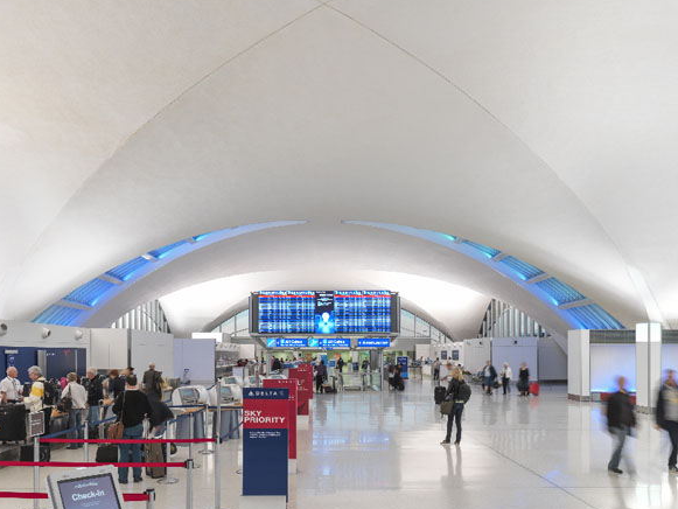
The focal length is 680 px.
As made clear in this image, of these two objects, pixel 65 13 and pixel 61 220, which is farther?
pixel 61 220

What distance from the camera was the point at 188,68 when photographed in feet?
49.3

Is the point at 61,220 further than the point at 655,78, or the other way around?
the point at 61,220

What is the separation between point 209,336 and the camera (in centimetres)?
3292

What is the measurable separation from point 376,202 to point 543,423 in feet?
32.7

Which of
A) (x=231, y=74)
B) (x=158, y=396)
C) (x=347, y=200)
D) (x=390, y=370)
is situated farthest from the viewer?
(x=390, y=370)

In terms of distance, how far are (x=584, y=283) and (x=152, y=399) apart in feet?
68.1

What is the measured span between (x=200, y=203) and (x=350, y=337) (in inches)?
557

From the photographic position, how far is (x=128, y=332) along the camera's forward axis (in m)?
24.4

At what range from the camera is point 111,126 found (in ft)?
54.9

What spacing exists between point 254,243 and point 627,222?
20.5m

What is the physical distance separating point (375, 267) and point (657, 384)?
24731mm

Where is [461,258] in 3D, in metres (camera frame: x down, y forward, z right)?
(0.28, 36.90, 6.59)

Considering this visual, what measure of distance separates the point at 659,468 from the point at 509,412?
1078 cm

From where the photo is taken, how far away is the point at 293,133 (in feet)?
61.1

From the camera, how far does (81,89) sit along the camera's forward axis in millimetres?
15123

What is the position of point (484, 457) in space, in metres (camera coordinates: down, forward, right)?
(3.59, 11.81, 2.58)

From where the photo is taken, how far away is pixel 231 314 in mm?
62304

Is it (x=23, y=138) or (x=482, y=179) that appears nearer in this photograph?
(x=23, y=138)

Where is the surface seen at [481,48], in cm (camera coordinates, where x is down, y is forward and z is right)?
(-413, 1426, 288)

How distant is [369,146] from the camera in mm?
19230

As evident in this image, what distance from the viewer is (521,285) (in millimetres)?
35665

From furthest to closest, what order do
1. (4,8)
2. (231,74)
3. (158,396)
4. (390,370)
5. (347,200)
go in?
(390,370) > (347,200) > (231,74) > (4,8) > (158,396)
